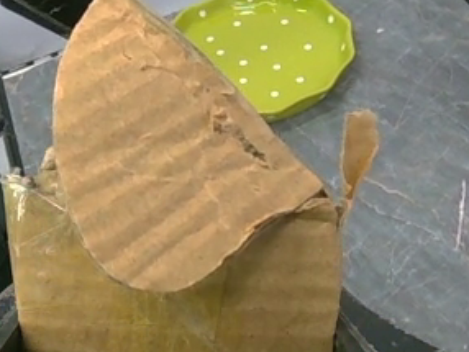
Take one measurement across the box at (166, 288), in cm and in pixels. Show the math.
Actual span: about 4.8 cm
Opposite edges: (16, 272), (338, 307)
Apparent span = sqrt((338 - 16)^2 + (307 - 272)^2) = 324 px
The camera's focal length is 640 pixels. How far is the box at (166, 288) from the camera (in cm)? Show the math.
Depth = focal length * actual span / apparent span = 640 * 4.8 / 324 = 9.5 cm
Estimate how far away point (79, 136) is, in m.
0.091
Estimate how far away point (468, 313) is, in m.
0.432
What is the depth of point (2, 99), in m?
0.679
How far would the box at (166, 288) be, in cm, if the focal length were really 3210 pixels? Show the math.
Depth = focal length * actual span / apparent span = 3210 * 4.8 / 324 = 47.6 cm
